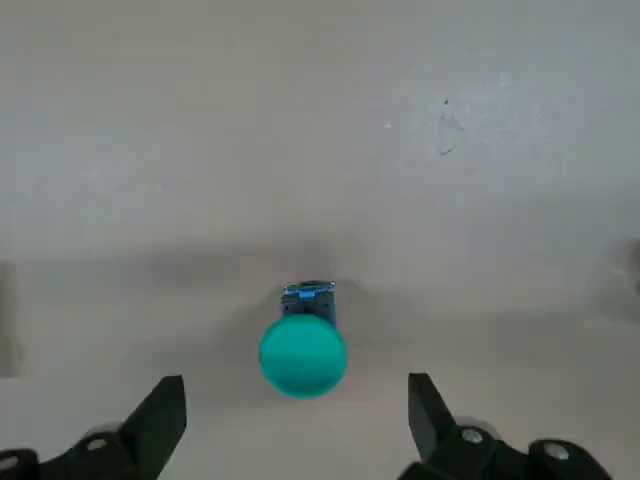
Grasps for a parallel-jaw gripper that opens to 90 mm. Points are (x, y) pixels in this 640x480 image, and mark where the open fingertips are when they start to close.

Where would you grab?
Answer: [[250, 320], [365, 349]]

